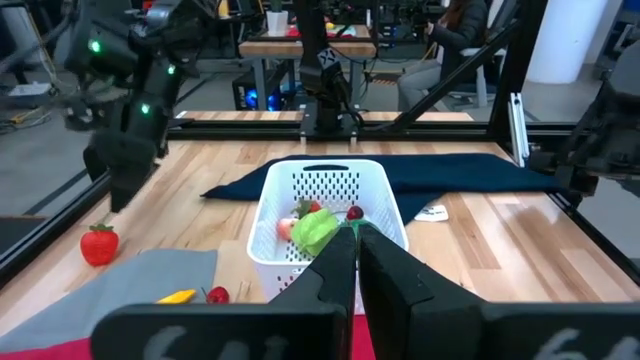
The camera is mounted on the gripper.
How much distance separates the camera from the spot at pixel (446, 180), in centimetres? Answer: ~53.3 centimetres
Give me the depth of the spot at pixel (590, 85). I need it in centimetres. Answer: ~372.5 centimetres
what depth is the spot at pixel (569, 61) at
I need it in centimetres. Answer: ~358.5 centimetres
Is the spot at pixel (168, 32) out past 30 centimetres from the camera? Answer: yes
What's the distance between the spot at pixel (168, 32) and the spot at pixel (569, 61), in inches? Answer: ~177.4 inches
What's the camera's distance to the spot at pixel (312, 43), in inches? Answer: ~23.0 inches
